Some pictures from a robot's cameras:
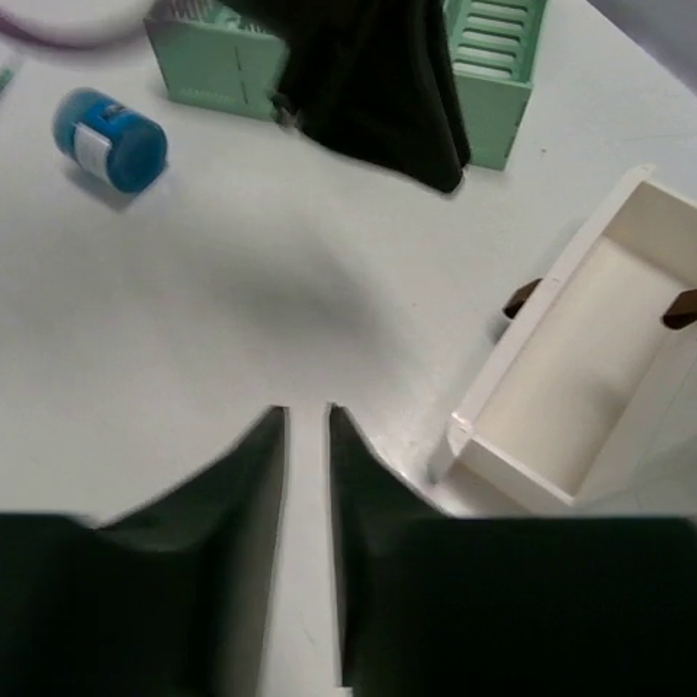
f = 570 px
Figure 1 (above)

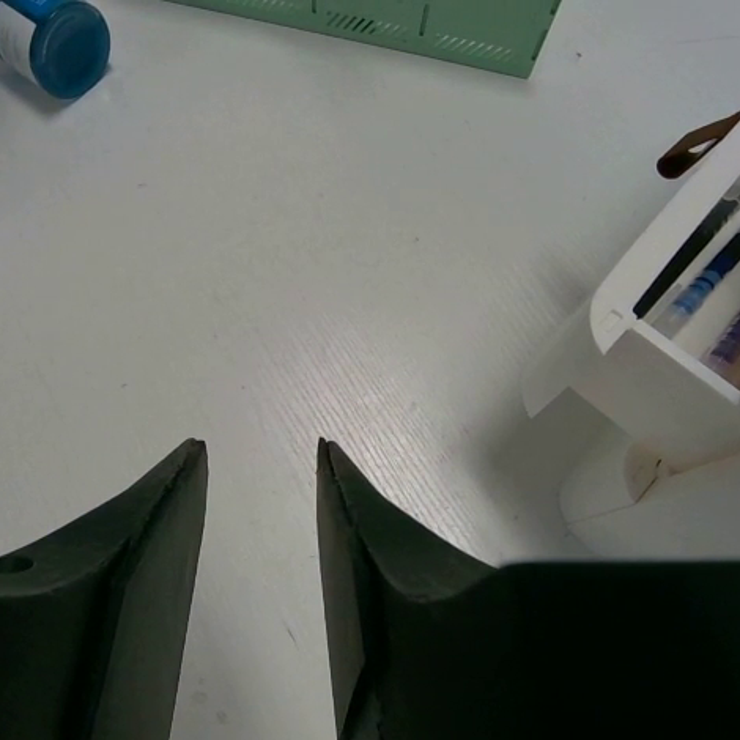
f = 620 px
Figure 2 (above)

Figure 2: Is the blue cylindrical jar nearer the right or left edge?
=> left
